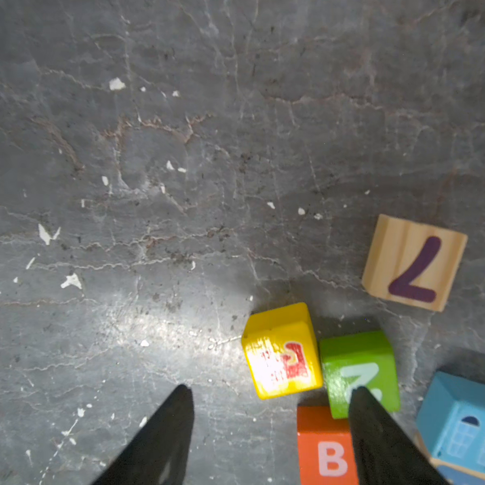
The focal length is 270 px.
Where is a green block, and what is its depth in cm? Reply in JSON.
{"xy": [357, 357], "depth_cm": 11.4}
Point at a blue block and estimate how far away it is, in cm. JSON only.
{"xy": [471, 425], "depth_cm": 11.1}
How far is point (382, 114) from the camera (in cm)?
10.8
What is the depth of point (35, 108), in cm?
12.0
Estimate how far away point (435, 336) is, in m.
0.124
